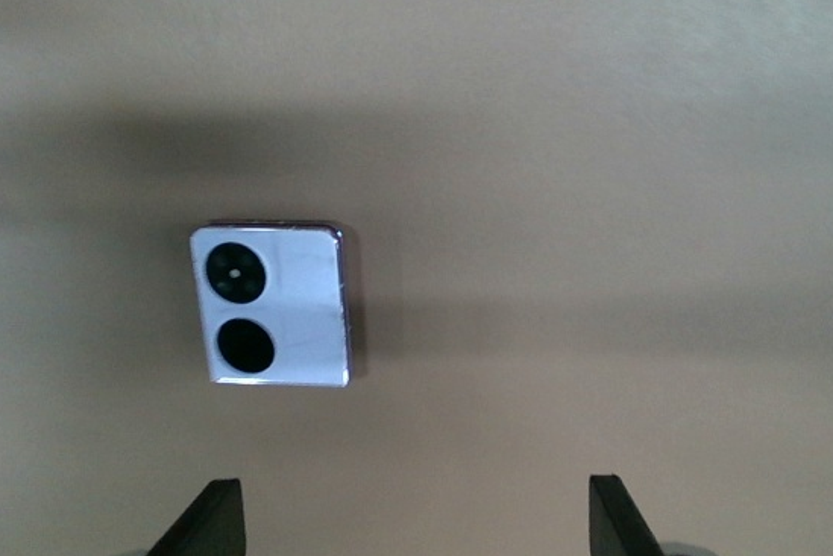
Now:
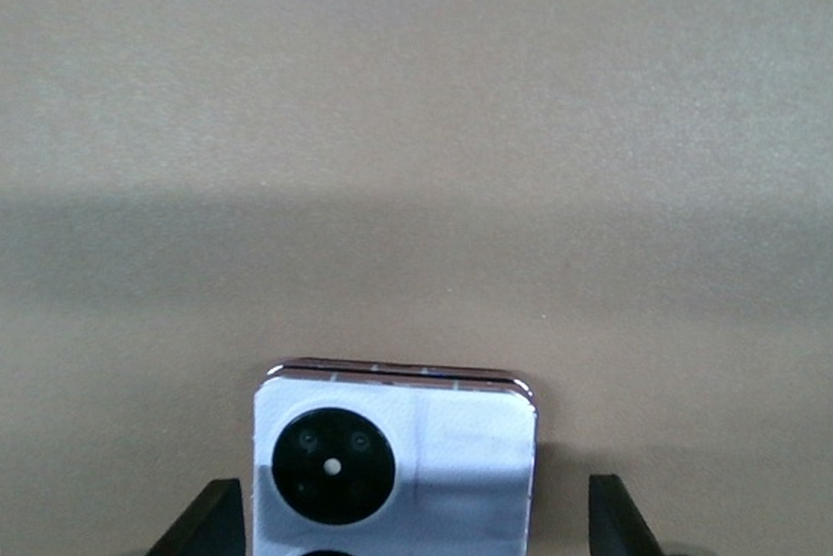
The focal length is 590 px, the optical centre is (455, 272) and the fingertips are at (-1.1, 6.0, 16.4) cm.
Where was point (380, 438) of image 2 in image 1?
[257, 257]
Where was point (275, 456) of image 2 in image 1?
[206, 268]
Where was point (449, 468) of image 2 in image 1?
[295, 272]
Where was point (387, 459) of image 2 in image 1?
[262, 268]
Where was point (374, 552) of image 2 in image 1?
[263, 318]
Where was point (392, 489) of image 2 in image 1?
[266, 284]
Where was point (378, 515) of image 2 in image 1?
[262, 298]
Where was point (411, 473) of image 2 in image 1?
[276, 275]
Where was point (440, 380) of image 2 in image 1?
[287, 226]
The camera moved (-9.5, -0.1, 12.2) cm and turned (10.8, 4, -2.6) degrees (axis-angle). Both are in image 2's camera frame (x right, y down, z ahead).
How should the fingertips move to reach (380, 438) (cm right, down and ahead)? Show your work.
In image 1: (257, 257)
Lens distortion: small
Without the rotation = (257, 257) rotated by (-10.8, -4, 2.6) degrees = (206, 360)
Shift in x = 206 - 380 = -174 px
Pixels from centre = 206 - 455 = -249 px
Depth = (focal length · move right - pixels from centre · move ahead) / shift = (590 · (-9.5) - (-249) · 12.2) / (-174) = (-5605 - (-3037.8)) / (-174) = -2567.2 / (-174) = 14.8 cm
Right of the camera = (x - centre x) · depth / focal length = (380 - 455) · 14.8 / 590 = -1.9 cm
Down from the camera = (y - centre y) · depth / focal length = (438 - 272) · 14.8 / 590 = 4.2 cm
Offset = (right, down, depth) - fingertips = (-1.9, 4.2, 14.8) - (-1.1, 6.0, 16.4) = (-0.8, -1.8, -1.6) cm
Between the fingers? no
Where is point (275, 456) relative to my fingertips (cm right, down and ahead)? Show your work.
In image 1: (206, 268)
Lens distortion: small
Without the rotation = (206, 268) rotated by (-10.8, -4, 2.6) degrees = (149, 369)
Shift in x = 149 - 275 = -126 px
Pixels from centre = 149 - 455 = -306 px
Depth = (focal length · move right - pixels from centre · move ahead) / shift = (590 · (-9.5) - (-306) · 12.2) / (-126) = (-5605 - (-3733.2)) / (-126) = -1871.8 / (-126) = 14.9 cm
Right of the camera = (x - centre x) · depth / focal length = (275 - 455) · 14.9 / 590 = -4.5 cm
Down from the camera = (y - centre y) · depth / focal length = (456 - 272) · 14.9 / 590 = 4.6 cm
Offset = (right, down, depth) - fingertips = (-4.5, 4.6, 14.9) - (-1.1, 6.0, 16.4) = (-3.4, -1.4, -1.5) cm
Between the fingers? maybe
